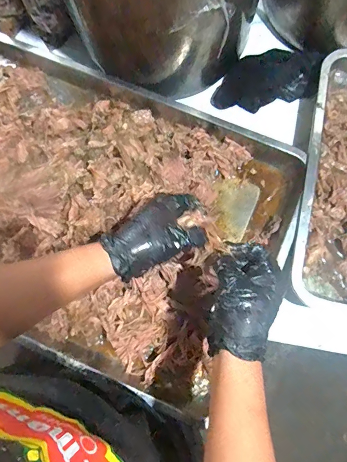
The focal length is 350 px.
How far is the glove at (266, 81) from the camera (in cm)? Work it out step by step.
Edge pixels: (211, 96), (321, 64)
True span ≈ 18.1 cm
Span in the image = √((321 − 211)² + (96 − 64)²) = 115 px
Depth = focal length × true span ÷ span in the image = 350 × 18.1 ÷ 115 = 55.1 cm
